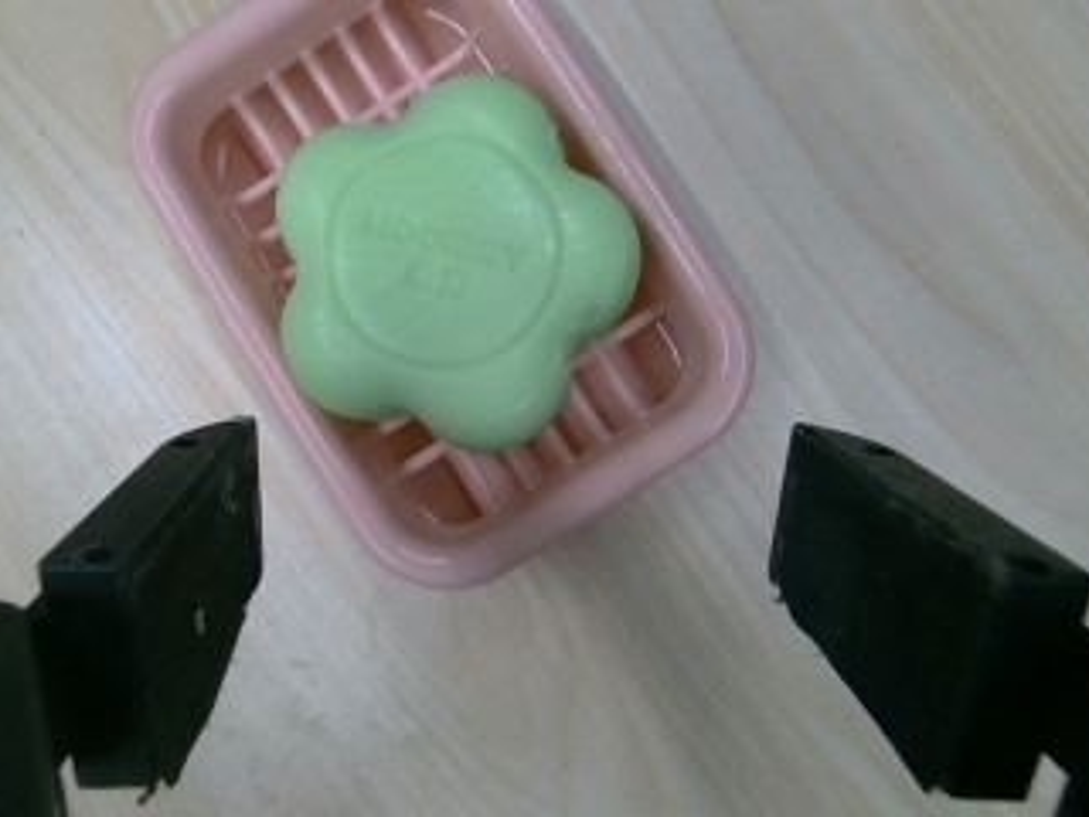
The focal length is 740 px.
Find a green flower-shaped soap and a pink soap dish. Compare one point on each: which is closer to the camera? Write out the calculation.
Green flower-shaped soap: at (464, 246), depth ≈ 12.2 cm
Pink soap dish: at (304, 66), depth ≈ 16.2 cm
Comparison: 12.2 < 16.2
Answer: green flower-shaped soap
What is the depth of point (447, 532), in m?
0.148
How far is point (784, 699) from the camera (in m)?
0.165
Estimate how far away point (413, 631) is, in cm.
17.3
